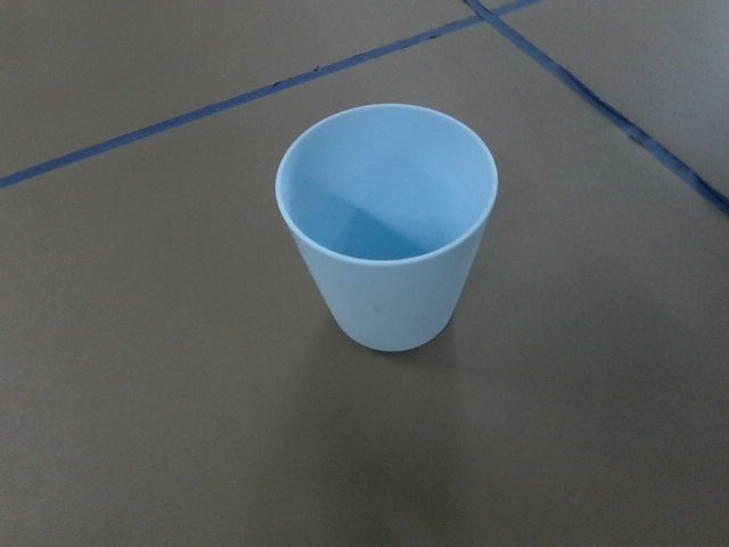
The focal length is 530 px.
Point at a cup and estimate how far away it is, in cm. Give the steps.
Position in the image: (385, 187)
Edges: (348, 109), (452, 316)
Apparent span = sqrt((452 - 348)**2 + (316 - 109)**2) = 232 px
Actual span ~ 10.1 cm
Depth = focal length * actual span / apparent span = 530 * 10.1 / 232 = 23.1 cm
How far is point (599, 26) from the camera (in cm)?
31.8
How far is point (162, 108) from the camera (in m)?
0.351
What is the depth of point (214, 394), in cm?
26.5
